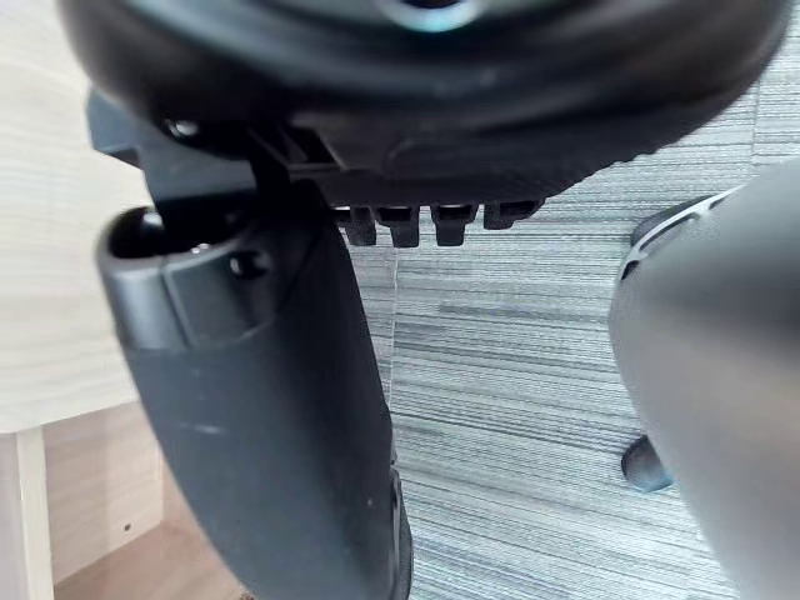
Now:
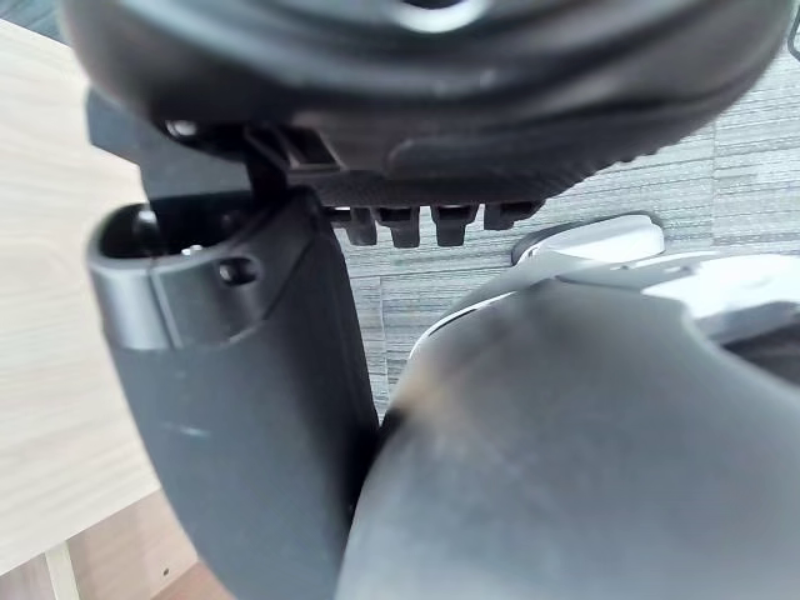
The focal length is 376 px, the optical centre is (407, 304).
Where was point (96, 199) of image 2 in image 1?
hidden
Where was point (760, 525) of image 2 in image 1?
out of view
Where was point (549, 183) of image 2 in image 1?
on the gripper
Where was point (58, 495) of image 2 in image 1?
[41, 379]
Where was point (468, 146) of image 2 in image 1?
on the gripper
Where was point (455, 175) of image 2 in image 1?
on the gripper
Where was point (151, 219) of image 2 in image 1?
on the gripper
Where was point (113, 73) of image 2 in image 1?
on the gripper
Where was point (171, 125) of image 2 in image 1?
on the gripper
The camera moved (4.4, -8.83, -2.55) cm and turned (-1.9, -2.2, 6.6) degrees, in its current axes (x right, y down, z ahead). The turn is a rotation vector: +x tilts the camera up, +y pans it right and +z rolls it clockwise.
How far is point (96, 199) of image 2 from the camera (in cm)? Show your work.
Same point in image 1: hidden, so can't triangulate
Depth ≈ 35.2 cm
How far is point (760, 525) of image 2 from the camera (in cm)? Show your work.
Same point in image 1: out of view, so can't triangulate
Depth ≈ 5.0 cm
